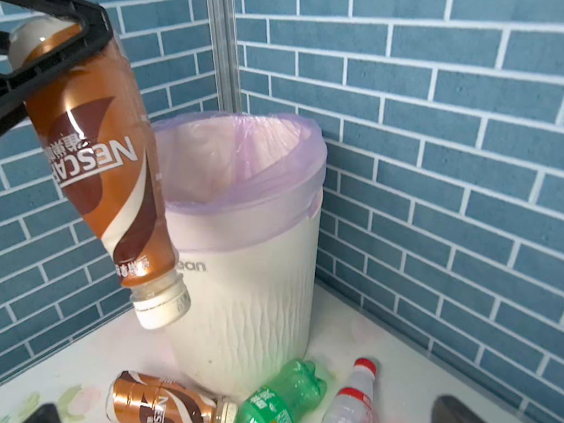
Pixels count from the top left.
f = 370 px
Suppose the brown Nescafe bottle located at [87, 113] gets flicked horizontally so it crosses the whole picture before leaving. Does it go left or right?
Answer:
right
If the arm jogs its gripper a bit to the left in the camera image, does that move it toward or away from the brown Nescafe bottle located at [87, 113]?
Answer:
toward
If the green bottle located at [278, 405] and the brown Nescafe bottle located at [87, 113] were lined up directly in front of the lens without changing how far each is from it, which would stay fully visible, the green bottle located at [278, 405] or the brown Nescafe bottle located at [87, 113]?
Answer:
the brown Nescafe bottle
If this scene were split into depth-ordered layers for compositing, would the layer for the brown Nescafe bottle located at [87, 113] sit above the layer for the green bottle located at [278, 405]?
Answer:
yes
